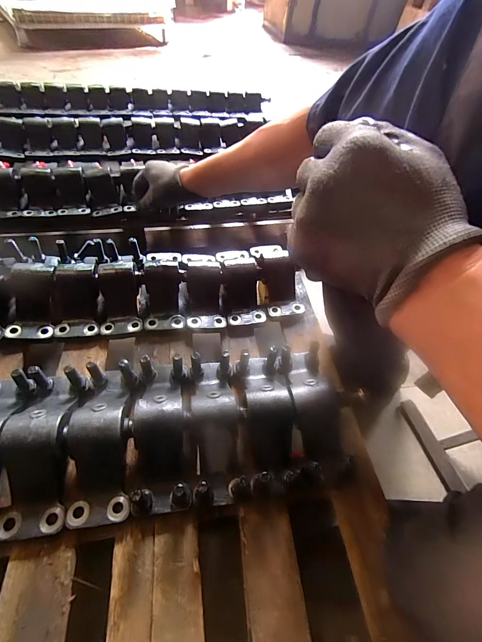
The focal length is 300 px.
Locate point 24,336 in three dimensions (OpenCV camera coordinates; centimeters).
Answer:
(-41.2, 2.7, 56.3)

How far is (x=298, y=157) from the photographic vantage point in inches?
17.10

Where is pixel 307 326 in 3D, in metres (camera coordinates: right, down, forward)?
(0.140, 0.010, 0.647)

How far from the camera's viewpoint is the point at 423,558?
16.42 inches

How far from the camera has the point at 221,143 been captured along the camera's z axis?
1.158 m

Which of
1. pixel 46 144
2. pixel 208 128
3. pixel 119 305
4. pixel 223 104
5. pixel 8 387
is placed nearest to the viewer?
pixel 8 387

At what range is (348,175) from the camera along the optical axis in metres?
0.172

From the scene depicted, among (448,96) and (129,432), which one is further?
(129,432)

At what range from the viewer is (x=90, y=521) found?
1.333 feet

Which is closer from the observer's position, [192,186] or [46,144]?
[192,186]

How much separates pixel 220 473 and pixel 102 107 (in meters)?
1.527

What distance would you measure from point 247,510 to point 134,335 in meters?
0.362

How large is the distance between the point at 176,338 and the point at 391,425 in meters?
0.502

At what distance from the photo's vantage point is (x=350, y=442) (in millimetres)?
519

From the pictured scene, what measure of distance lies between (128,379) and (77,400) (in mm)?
87

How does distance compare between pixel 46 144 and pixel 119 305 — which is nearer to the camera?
pixel 119 305

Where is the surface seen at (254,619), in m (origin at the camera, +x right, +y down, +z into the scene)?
(0.016, 0.370, 0.386)

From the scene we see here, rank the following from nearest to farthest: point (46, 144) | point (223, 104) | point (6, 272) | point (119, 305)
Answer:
point (6, 272), point (119, 305), point (46, 144), point (223, 104)

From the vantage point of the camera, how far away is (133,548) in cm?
40.9

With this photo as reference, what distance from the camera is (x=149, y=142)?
1147mm

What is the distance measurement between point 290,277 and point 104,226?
21.35 inches

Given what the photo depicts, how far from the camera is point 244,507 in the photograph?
1.494 feet

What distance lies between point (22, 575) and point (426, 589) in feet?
1.669
